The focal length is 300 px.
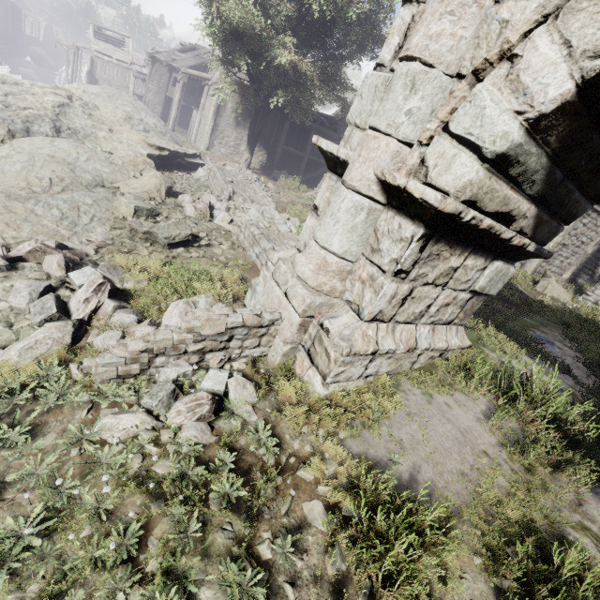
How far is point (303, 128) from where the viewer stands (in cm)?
2573

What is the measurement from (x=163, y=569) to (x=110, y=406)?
166 centimetres

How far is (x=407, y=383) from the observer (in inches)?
168

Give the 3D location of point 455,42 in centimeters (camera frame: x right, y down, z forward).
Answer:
(139, -230, 268)

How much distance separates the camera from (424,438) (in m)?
3.51

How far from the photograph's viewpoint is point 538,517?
295 cm

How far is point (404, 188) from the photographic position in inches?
113

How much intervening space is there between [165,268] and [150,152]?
29.3 ft

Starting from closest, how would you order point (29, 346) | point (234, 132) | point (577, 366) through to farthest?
1. point (29, 346)
2. point (577, 366)
3. point (234, 132)

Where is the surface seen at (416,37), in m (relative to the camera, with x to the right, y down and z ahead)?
(1.09, -2.46, 2.81)

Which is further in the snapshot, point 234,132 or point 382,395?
point 234,132

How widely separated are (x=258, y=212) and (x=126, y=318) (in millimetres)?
5562

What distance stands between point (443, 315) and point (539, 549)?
105 inches

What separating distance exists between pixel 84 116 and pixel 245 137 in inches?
536

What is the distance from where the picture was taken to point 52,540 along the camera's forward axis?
7.23 ft

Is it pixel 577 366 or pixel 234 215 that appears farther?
pixel 234 215

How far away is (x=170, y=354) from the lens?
3477 mm

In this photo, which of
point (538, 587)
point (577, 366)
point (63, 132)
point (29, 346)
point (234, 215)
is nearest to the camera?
point (538, 587)

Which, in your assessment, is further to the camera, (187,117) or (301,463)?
(187,117)

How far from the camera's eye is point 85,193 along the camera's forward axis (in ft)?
24.7

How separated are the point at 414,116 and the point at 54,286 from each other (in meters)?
5.40

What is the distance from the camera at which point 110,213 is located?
23.6 feet

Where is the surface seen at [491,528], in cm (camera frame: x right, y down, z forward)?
(183, 217, 286)
